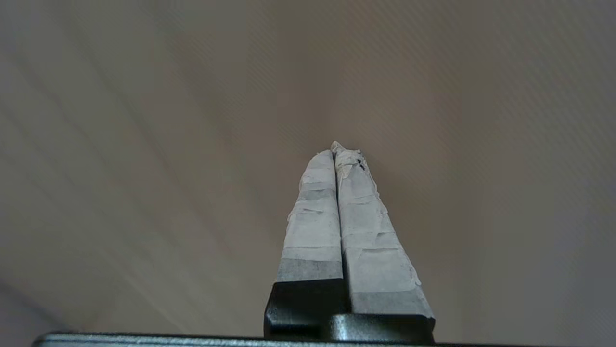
Operator: how far away is pixel [339, 168] from the camera in this shot
I need it in centimetres.
Robot: Roughly 13cm.
Operator: How far into the scene is pixel [327, 164], counting from the camera in centimetres?
Robot: Roughly 13cm.
